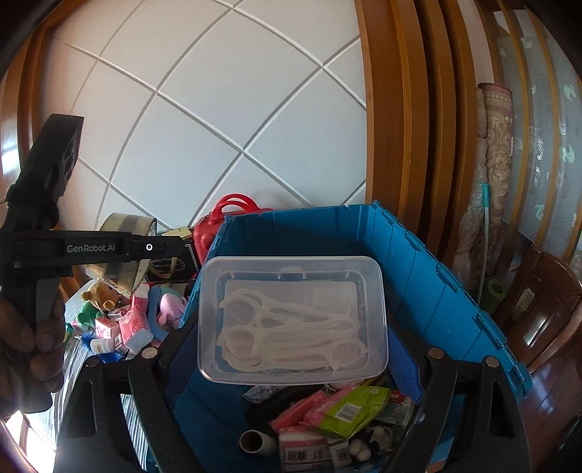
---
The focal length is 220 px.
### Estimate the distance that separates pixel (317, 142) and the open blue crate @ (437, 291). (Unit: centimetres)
~63.1 cm

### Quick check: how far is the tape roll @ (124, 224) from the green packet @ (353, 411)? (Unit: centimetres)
~38.9 cm

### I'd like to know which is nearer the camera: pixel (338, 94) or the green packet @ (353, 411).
The green packet @ (353, 411)

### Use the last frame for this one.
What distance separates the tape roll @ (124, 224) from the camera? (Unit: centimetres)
~15.8 cm

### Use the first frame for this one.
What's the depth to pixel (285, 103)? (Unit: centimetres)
~65.3 cm

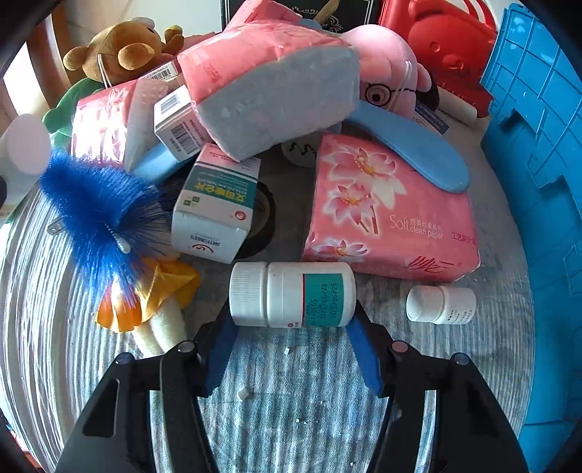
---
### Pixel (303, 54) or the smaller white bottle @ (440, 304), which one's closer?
Pixel (303, 54)

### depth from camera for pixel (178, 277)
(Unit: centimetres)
~10.8 cm

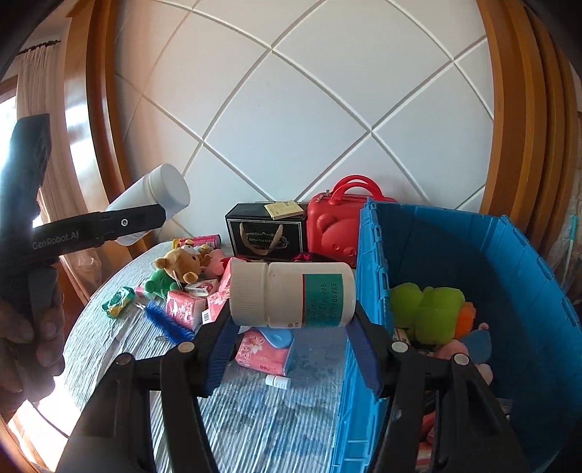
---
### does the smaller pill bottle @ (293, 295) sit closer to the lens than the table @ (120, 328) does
Yes

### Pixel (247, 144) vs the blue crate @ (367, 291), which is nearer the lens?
The blue crate @ (367, 291)

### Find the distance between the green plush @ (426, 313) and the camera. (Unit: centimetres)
~39.8 cm

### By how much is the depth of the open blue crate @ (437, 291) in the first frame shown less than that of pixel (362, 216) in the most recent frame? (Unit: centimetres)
15.6 cm

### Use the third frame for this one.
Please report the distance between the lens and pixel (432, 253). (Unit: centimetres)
~49.3 cm

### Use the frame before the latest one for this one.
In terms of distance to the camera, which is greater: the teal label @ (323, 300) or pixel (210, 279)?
Pixel (210, 279)

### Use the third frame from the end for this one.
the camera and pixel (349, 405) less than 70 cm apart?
Yes

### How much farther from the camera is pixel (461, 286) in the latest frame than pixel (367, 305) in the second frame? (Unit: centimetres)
36.5 cm

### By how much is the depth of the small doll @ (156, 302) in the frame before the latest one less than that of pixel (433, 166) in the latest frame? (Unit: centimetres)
50.8 cm

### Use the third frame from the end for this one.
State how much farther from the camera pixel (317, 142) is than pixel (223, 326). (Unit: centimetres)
~64.4 cm

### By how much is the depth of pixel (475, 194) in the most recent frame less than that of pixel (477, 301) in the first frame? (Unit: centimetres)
30.6 cm

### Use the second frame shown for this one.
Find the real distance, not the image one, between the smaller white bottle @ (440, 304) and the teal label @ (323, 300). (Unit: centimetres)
~8.5 cm

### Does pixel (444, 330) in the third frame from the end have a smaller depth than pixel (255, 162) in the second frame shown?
No

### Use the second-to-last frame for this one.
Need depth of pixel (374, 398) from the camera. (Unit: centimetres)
~11.3 cm

